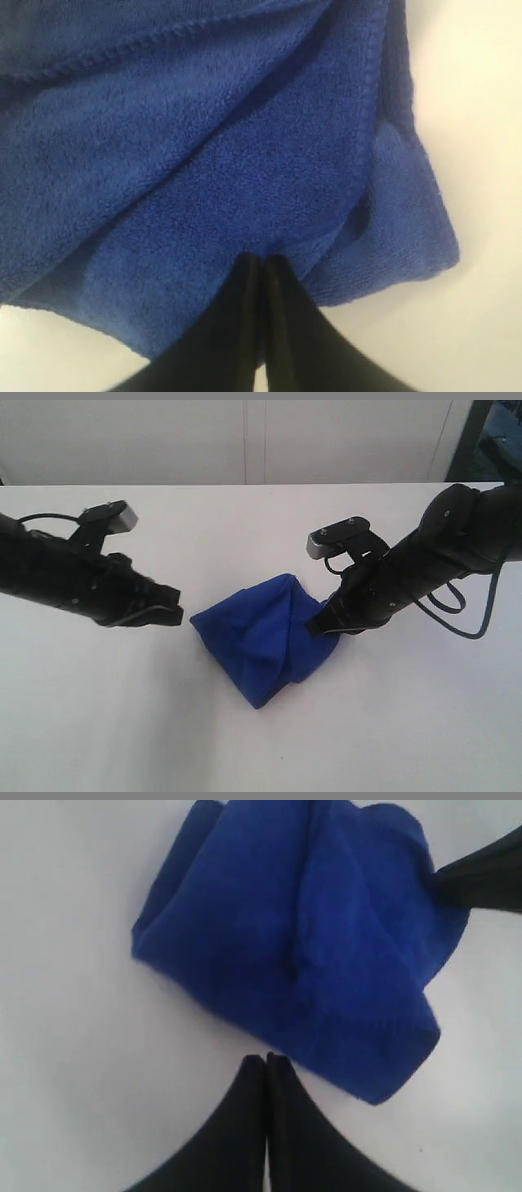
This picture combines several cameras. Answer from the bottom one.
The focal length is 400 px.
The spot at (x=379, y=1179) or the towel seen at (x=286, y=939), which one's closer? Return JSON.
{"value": "spot at (x=379, y=1179)"}

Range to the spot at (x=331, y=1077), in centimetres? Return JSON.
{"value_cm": 23.5}

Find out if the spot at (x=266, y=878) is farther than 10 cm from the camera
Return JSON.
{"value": true}

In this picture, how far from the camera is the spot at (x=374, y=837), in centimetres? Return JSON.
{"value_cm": 28.5}

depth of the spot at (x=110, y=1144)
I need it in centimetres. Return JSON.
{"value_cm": 18.9}

